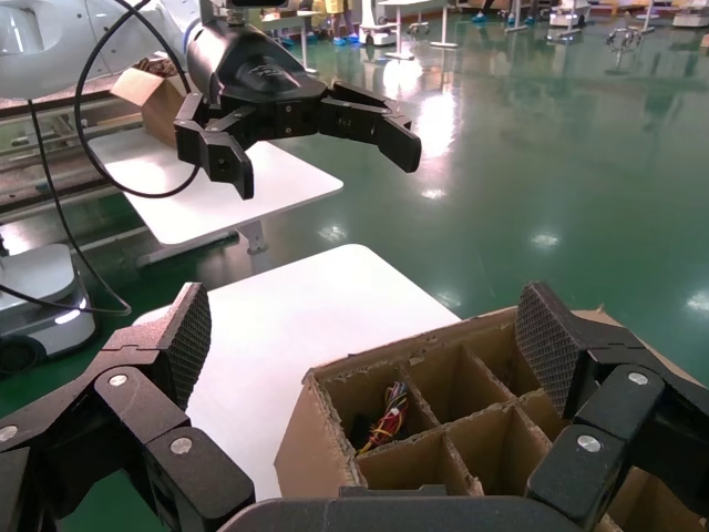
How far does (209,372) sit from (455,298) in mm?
1444

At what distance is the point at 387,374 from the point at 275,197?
3.550ft

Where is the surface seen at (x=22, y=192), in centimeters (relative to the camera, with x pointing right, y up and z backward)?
(-152.9, 34.0, -213.9)

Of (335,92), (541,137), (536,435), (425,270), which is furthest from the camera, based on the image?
(541,137)

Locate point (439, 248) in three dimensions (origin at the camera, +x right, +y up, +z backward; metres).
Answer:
(0.428, 0.087, -2.491)

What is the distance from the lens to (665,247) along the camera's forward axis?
2424 millimetres

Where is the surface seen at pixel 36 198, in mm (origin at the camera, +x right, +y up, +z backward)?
(-1472, 310, -2149)

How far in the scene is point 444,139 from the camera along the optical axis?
12.194 feet

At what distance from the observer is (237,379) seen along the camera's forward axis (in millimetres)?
883

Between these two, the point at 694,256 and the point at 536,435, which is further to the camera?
the point at 694,256

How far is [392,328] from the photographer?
994mm

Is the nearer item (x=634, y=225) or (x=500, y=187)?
(x=634, y=225)

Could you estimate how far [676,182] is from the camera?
3000mm

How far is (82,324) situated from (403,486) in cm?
180.4

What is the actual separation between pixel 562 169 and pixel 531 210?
64.0cm

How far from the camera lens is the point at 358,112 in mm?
326

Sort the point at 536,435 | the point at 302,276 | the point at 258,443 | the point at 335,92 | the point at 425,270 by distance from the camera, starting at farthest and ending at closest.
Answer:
the point at 425,270
the point at 302,276
the point at 258,443
the point at 536,435
the point at 335,92

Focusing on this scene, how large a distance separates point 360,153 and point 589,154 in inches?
62.43

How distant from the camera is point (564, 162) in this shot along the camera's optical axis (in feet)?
10.838

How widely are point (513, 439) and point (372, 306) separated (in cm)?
60.4

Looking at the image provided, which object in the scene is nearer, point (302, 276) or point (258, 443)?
point (258, 443)

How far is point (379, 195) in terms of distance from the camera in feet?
9.824

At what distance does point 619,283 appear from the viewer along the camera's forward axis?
86.85 inches
